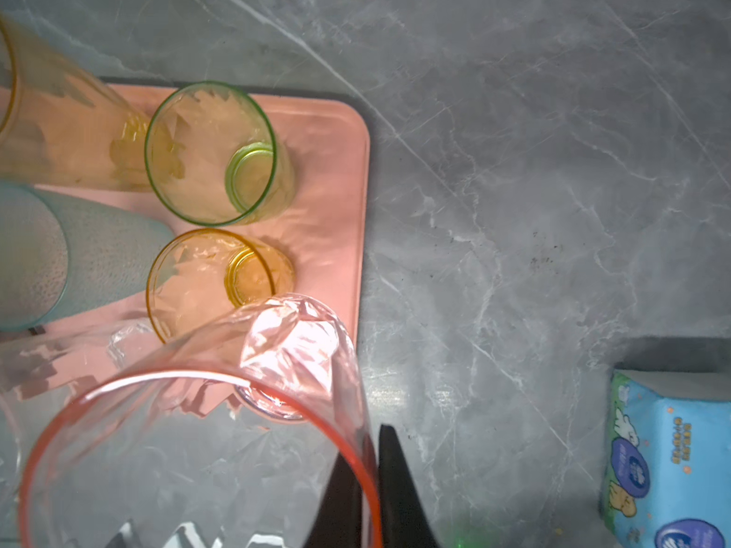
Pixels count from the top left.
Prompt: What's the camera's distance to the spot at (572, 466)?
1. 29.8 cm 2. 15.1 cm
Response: 1. 29.8 cm

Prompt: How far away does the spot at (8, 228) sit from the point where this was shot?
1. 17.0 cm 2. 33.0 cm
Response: 1. 17.0 cm

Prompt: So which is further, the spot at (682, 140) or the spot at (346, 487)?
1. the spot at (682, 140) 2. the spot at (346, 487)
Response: 1. the spot at (682, 140)

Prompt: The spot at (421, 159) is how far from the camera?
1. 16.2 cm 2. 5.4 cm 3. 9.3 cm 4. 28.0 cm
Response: 4. 28.0 cm

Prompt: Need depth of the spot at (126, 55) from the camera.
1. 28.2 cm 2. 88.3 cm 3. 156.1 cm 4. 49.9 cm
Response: 1. 28.2 cm

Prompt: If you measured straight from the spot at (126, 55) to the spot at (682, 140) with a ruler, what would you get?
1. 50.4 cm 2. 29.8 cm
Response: 1. 50.4 cm

